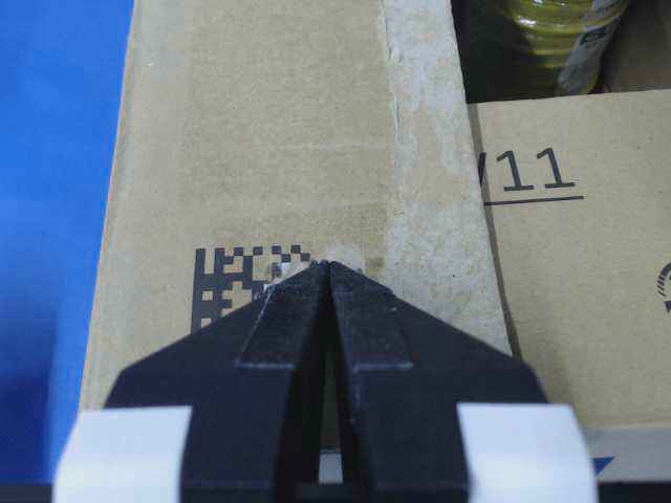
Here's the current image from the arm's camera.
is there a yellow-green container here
Yes.

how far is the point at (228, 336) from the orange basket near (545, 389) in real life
This image doesn't seem to have an orange basket in it.

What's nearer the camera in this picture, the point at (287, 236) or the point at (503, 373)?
The point at (503, 373).

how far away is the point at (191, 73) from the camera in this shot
0.199 m.

